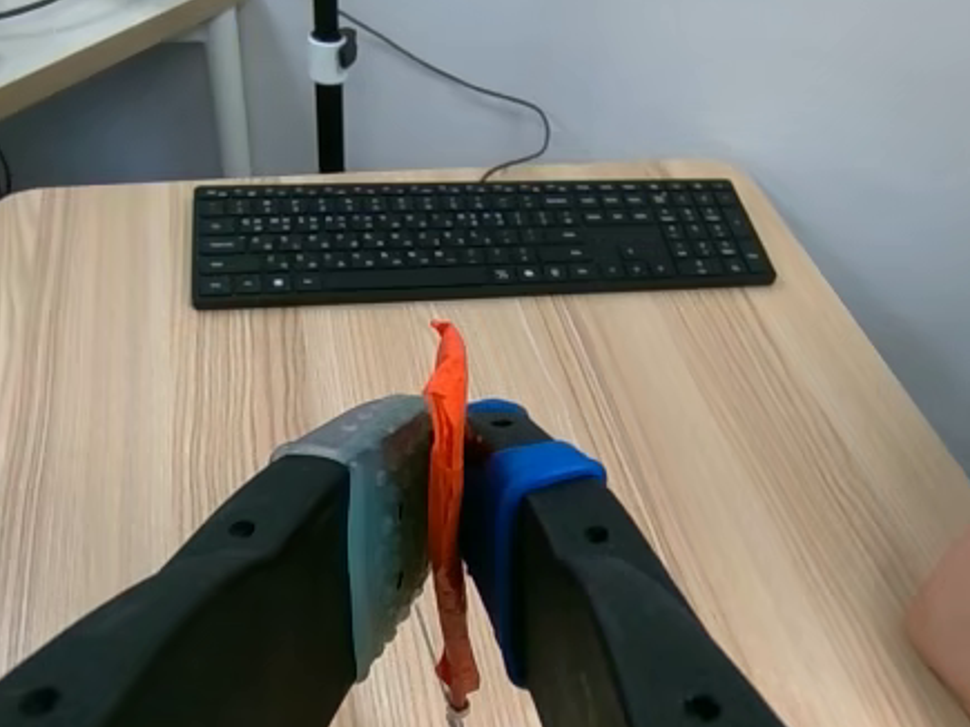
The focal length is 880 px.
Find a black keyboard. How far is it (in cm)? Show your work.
Position in the image: (317, 244)
Endpoints: (194, 247), (758, 240)
Size in pixels = √((758 - 194)² + (247 - 240)²) = 564 px
Real size ≈ 41.4 cm
Distance = focal length × real size / size in pixels = 880 × 41.4 / 564 = 64.6 cm
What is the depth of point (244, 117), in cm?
99.6
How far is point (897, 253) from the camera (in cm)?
75.0
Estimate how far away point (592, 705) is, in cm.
7.6
